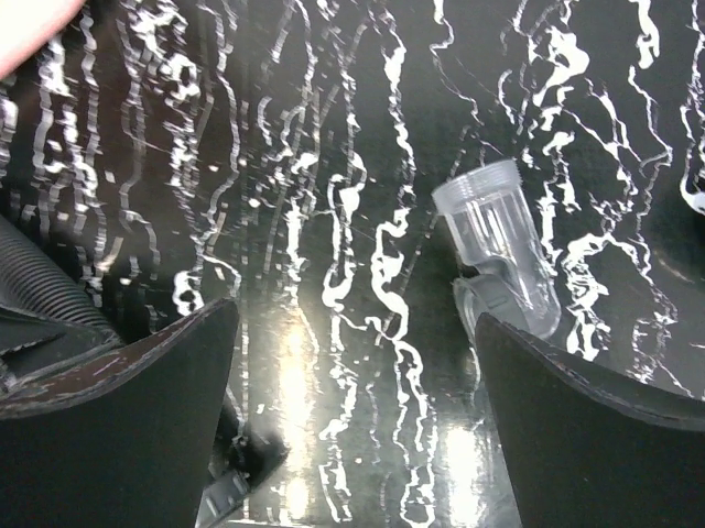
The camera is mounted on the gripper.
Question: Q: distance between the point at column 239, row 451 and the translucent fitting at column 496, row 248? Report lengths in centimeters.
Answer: 25.4 centimeters.

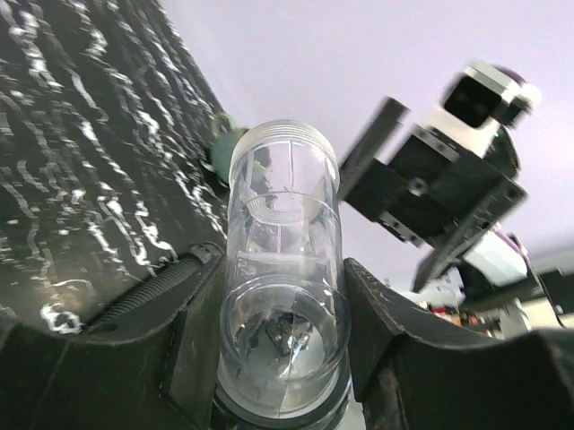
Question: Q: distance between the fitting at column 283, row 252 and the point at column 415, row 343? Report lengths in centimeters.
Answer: 6.6 centimeters.

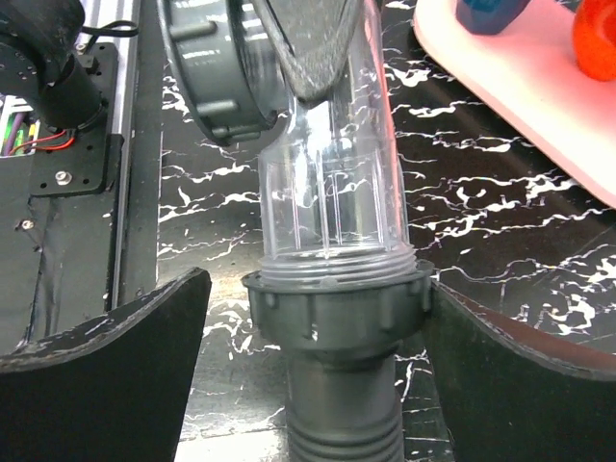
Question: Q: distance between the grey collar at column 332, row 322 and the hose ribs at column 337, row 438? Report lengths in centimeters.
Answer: 4.2 centimeters.

